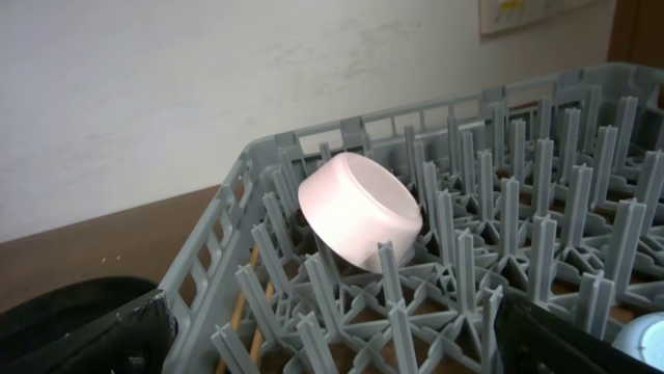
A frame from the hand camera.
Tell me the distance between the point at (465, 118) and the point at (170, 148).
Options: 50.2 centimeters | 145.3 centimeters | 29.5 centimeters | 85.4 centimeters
50.2 centimeters
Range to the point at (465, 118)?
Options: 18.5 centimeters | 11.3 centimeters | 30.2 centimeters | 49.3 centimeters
49.3 centimeters
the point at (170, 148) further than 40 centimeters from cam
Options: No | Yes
Yes
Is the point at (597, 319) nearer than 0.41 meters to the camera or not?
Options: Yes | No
Yes
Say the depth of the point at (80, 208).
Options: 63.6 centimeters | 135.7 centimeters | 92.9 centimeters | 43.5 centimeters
63.6 centimeters
